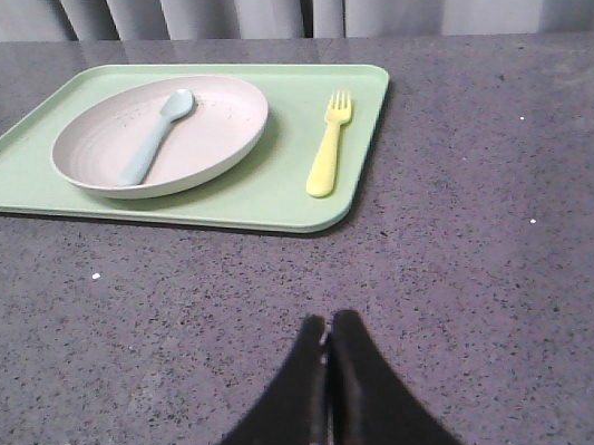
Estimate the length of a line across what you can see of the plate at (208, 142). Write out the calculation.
True size ≈ 18.9 cm
Opposite edges: (53, 165), (268, 111)
Apparent size = sqrt((268 - 53)^2 + (165 - 111)^2) = 222 px
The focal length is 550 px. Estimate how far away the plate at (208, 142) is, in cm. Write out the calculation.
Depth = focal length * true size / apparent size = 550 * 18.9 / 222 = 46.8 cm
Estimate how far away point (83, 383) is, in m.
0.330
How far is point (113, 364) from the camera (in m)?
0.338
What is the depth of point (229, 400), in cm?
31.0
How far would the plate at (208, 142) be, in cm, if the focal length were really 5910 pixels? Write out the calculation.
Depth = focal length * true size / apparent size = 5910 * 18.9 / 222 = 503.1 cm
